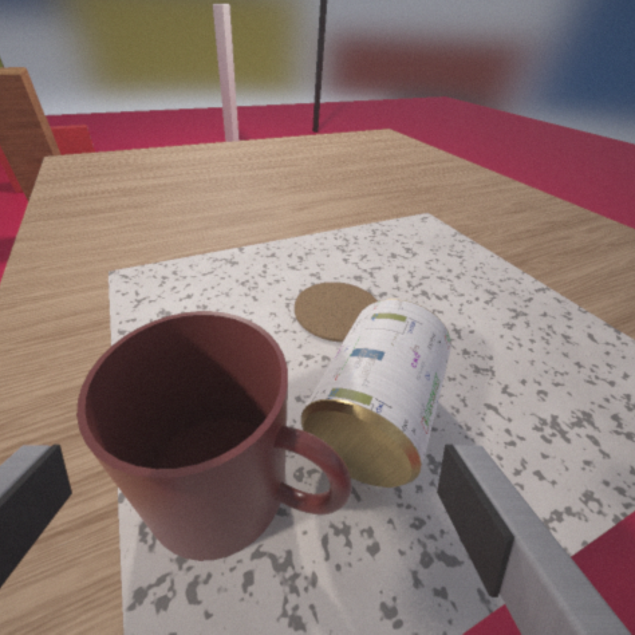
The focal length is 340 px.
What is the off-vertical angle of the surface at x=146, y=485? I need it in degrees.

Approximately 0°.

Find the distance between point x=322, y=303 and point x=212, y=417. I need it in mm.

Approximately 163 millimetres.

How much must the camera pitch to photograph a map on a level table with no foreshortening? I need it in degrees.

Approximately 48°.

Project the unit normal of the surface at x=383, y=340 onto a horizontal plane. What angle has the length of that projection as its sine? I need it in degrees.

Approximately 11°.

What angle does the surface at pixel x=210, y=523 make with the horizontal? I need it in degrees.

Approximately 90°.

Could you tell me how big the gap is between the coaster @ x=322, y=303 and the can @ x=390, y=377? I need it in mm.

Approximately 21 millimetres.

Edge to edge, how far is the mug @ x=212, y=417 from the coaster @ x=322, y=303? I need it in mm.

Approximately 106 millimetres.

